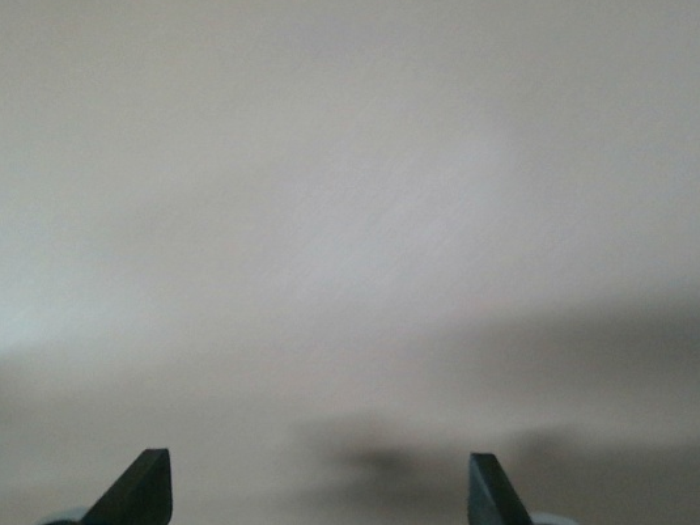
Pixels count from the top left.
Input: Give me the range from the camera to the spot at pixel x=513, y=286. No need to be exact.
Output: approximately 19 centimetres
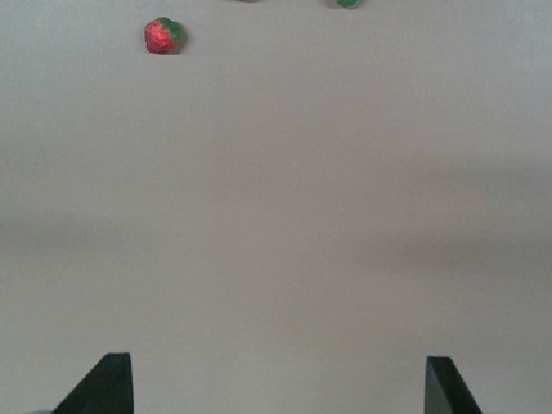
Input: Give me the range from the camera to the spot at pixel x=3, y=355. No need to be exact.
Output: approximately 63 centimetres
